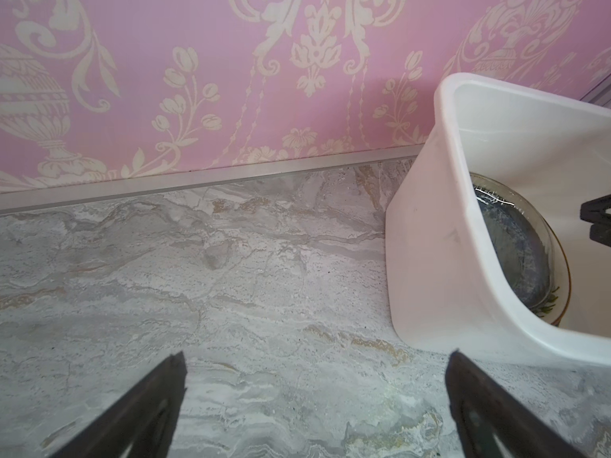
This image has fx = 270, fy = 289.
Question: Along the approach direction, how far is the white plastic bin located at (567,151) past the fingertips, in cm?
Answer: 24.3 centimeters

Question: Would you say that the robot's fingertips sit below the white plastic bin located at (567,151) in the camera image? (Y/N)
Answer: Y

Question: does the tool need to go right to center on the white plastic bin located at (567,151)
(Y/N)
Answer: Y

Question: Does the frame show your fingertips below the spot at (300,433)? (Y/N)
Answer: N

